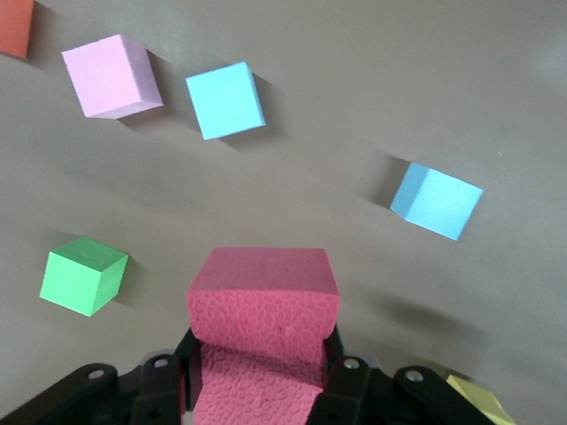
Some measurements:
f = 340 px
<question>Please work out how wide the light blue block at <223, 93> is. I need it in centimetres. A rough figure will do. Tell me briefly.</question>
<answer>About 6 centimetres.</answer>
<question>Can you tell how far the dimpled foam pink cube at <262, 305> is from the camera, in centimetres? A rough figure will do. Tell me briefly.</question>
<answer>Depth: 13 centimetres.</answer>
